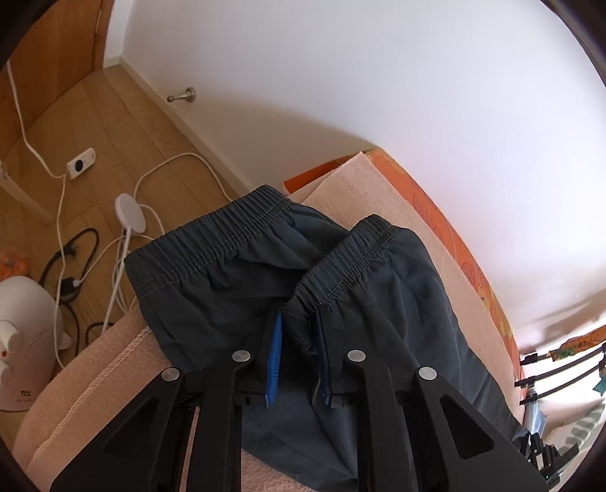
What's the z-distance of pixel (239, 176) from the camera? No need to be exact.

Around 56 cm

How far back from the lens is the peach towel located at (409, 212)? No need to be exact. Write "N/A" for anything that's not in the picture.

Around 25 cm

